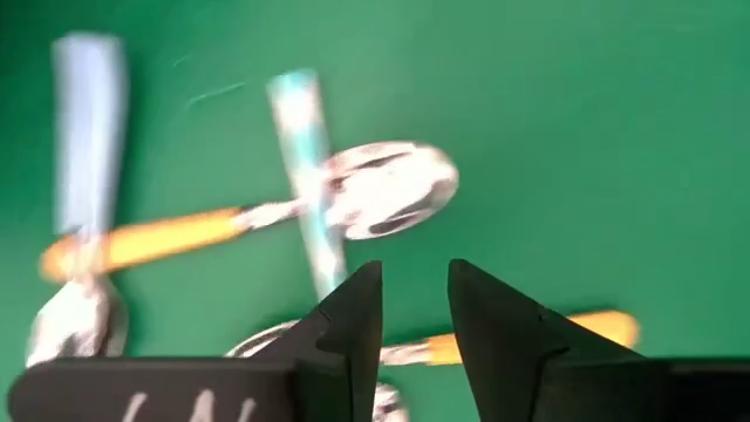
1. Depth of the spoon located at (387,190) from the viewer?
The distance from the camera to the spoon located at (387,190) is 0.163 m.
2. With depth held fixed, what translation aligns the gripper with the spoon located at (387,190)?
Lining up the fingers on the spoon located at (387,190) means moving them 0.006 m left and 0.009 m up.
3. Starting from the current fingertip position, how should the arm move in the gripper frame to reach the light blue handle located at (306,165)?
Expressed in the hand's own frame, the displacement to the light blue handle located at (306,165) is 0.043 m left, 0.018 m up and 0.071 m forward.
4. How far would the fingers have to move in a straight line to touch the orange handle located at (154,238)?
The separation between the fingertips and the orange handle located at (154,238) measures 0.131 m.
